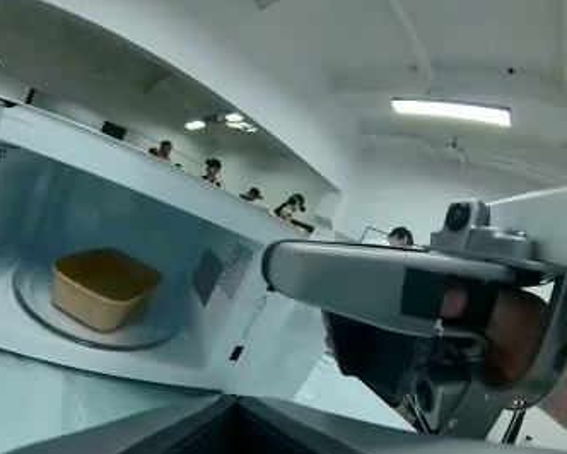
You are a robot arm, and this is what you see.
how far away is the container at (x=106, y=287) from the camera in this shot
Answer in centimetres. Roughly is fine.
approx. 32 centimetres
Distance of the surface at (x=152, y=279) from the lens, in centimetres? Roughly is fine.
approx. 37 centimetres
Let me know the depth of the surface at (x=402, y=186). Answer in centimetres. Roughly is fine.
approx. 402 centimetres
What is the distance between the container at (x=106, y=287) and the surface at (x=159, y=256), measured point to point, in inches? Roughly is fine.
approx. 5 inches
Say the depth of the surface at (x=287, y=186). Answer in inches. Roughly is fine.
approx. 190 inches
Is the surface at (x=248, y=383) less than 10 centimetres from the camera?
no
